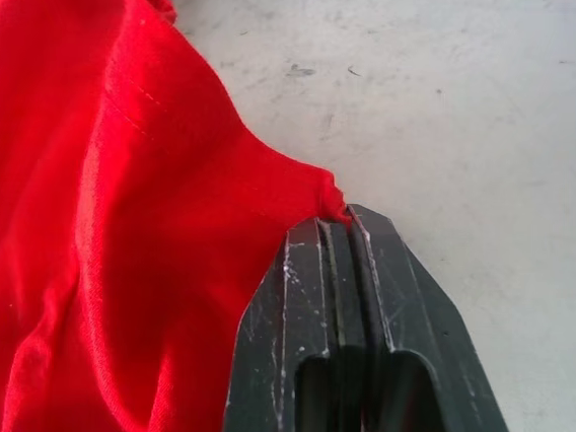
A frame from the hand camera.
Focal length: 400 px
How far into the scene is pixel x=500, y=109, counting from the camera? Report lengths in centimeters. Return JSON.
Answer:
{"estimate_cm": 10.7}
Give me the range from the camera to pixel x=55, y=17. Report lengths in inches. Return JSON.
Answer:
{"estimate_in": 5.2}
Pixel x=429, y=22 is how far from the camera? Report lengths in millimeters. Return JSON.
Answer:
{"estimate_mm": 123}
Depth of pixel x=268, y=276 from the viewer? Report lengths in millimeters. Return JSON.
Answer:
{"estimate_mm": 71}
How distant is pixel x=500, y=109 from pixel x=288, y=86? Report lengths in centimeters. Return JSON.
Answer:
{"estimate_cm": 6.4}
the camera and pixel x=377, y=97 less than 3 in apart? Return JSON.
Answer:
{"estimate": false}
